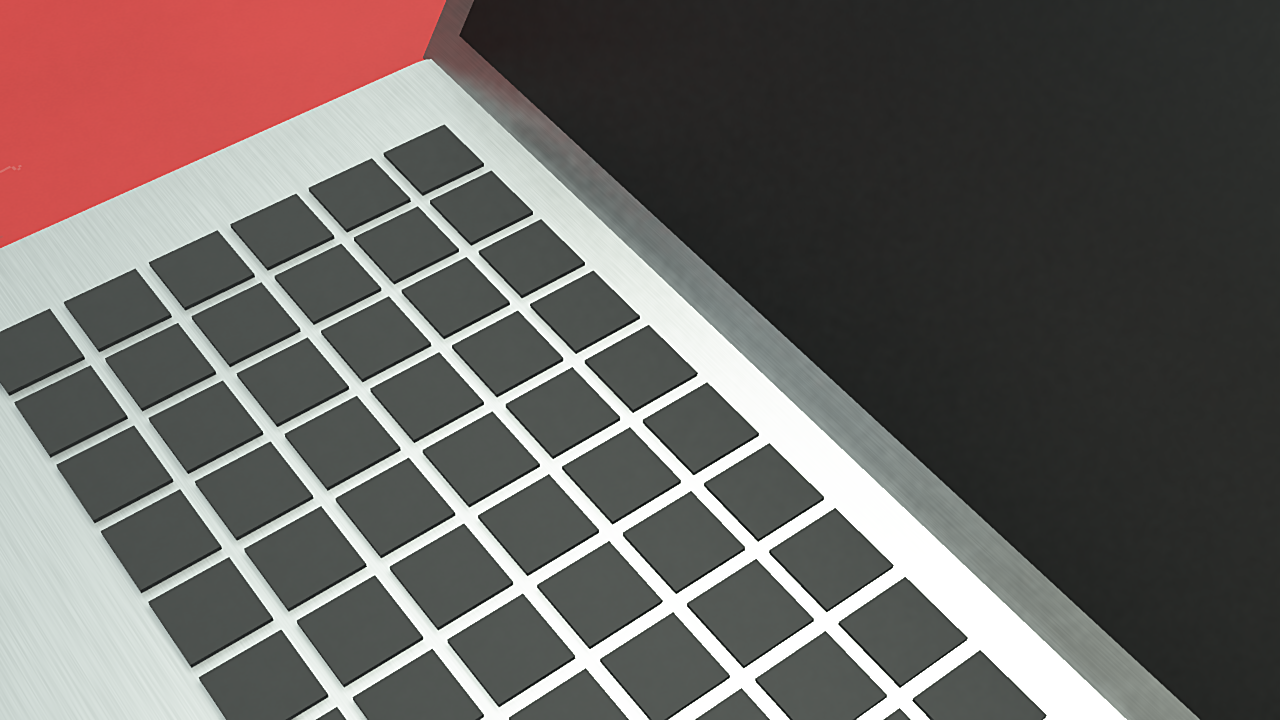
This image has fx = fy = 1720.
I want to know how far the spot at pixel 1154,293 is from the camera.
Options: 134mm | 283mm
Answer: 283mm
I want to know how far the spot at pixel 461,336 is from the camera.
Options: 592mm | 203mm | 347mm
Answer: 347mm
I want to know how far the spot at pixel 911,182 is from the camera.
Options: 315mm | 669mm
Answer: 315mm
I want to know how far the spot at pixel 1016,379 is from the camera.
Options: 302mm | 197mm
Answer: 302mm
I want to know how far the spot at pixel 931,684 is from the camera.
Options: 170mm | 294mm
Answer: 294mm
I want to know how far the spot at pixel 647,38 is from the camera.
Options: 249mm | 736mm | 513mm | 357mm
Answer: 357mm
